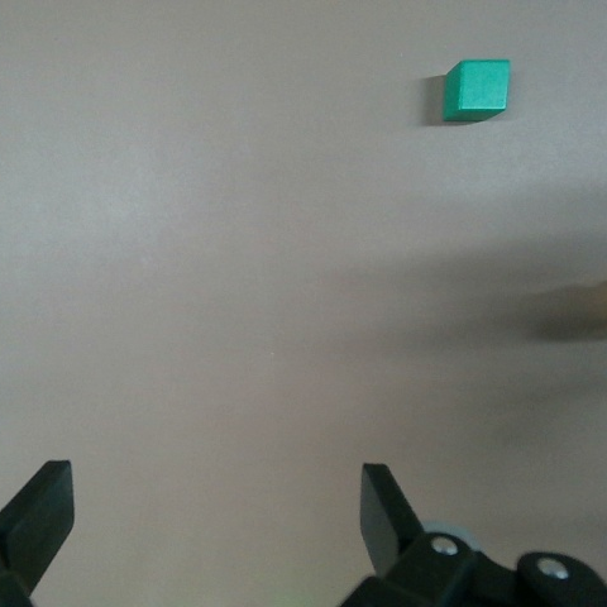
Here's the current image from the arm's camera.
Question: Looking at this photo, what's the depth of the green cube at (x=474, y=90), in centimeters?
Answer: 49.8 centimeters

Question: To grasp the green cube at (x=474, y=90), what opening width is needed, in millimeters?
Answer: 64 millimeters

